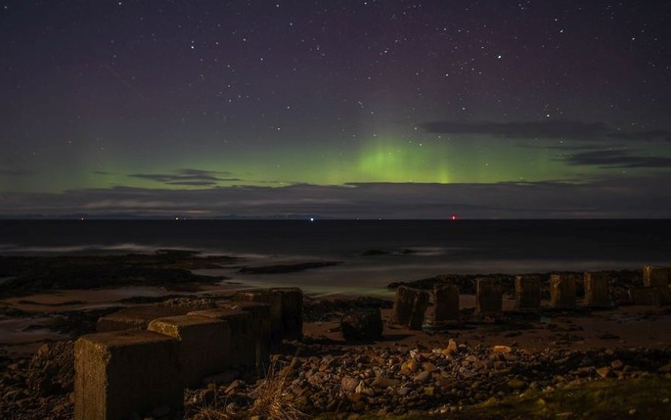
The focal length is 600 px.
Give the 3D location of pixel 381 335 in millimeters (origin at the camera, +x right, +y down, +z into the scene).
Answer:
(972, 2628, 12670)

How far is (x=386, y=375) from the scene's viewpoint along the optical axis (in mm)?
8019

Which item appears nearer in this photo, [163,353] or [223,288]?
[163,353]

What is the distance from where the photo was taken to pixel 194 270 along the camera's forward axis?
36.4 meters

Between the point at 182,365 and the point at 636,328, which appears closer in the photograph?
the point at 182,365

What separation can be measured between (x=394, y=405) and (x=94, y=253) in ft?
174

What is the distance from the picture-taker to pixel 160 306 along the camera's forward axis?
9.76 meters

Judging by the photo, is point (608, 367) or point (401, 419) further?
point (608, 367)

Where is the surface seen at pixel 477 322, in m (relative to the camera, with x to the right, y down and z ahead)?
(3.42, 2.71, 14.60)

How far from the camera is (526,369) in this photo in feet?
26.3

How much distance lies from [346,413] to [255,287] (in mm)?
21638

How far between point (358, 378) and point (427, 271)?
28065mm

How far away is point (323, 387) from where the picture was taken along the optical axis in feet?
25.1

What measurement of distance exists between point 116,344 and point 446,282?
20.0 m

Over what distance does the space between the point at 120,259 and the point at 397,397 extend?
127 feet

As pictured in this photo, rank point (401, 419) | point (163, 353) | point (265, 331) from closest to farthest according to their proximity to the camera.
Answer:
point (401, 419)
point (163, 353)
point (265, 331)

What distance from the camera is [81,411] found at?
6.58m

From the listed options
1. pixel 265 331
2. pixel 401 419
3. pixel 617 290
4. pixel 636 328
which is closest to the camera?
pixel 401 419

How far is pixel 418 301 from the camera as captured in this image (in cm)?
1370

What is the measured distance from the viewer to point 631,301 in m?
17.5

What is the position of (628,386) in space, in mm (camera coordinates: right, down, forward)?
(2598, 1563, 5414)

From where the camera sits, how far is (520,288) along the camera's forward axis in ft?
53.1

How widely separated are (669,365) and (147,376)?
635 cm
